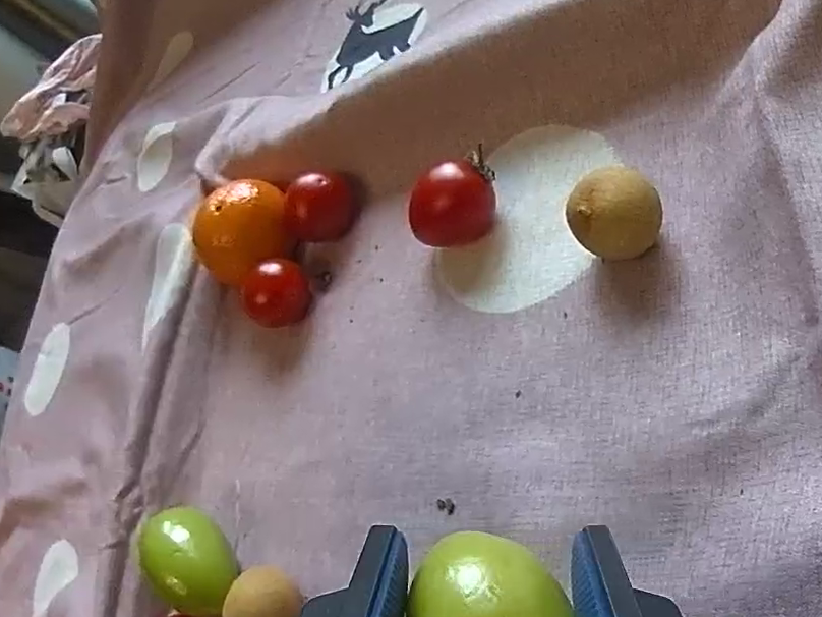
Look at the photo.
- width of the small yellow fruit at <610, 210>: 2.5 centimeters.
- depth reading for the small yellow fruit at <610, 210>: 15.2 centimeters.
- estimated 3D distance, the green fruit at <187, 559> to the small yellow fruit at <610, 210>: 16.8 centimeters.
